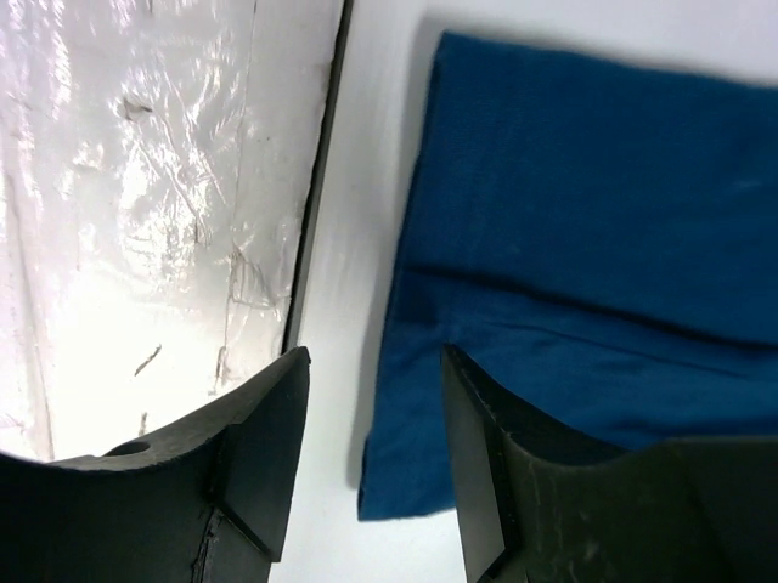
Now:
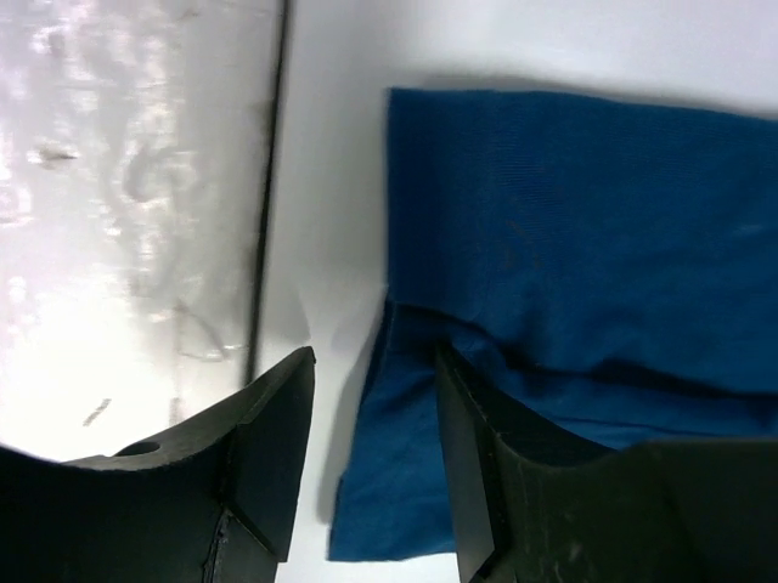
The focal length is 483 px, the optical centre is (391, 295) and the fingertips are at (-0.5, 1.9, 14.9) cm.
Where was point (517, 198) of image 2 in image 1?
[541, 150]
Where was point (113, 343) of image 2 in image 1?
[170, 290]
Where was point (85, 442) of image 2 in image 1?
[131, 394]
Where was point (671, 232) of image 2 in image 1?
[678, 187]
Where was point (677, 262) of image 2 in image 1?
[683, 216]
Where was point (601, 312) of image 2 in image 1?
[613, 262]
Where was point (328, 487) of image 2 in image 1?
[357, 447]
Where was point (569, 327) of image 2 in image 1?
[581, 274]
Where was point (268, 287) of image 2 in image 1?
[316, 237]
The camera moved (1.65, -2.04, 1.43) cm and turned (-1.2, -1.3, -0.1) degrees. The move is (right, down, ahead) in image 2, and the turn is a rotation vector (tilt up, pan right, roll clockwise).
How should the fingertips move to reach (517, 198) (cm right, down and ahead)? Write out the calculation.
Match in image 1: (541, 150)
Lens distortion: small
With the camera's turn undone = (541, 150) rotated by (1.2, 1.3, 0.1) degrees = (554, 138)
Shift in y = 138 - 198 = -60 px
Pixels from centre = 138 - 295 = -157 px
Depth = (focal length * move down - pixels from centre * move ahead) / shift = (483 * (-2.04) - (-157) * 1.43) / (-60) = (-985.32 - (-224.51)) / (-60) = -760.81 / (-60) = 12.7 cm
Right of the camera = (x - centre x) * depth / focal length = (517 - 391) * 12.7 / 483 = 3.3 cm
Down from the camera = (y - centre y) * depth / focal length = (198 - 295) * 12.7 / 483 = -2.6 cm
Offset = (right, down, depth) - fingertips = (3.3, -2.6, 12.7) - (-0.5, 1.9, 14.9) = (3.8, -4.5, -2.2) cm
Between the fingers? no
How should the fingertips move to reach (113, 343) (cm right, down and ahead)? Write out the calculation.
Match in image 1: (170, 290)
Lens distortion: small
With the camera's turn undone = (170, 290) rotated by (1.2, 1.3, 0.1) degrees = (183, 280)
Shift in x = 183 - 113 = 70 px
Pixels from centre = 183 - 391 = -208 px
Depth = (focal length * move right - pixels from centre * move ahead) / shift = (483 * 1.65 - (-208) * 1.43) / 70 = (796.95 - (-297.44)) / 70 = 1094.39 / 70 = 15.6 cm
Right of the camera = (x - centre x) * depth / focal length = (113 - 391) * 15.6 / 483 = -9.0 cm
Down from the camera = (y - centre y) * depth / focal length = (343 - 295) * 15.6 / 483 = 1.6 cm
Offset = (right, down, depth) - fingertips = (-9.0, 1.6, 15.6) - (-0.5, 1.9, 14.9) = (-8.5, -0.3, 0.7) cm
Between the fingers? no
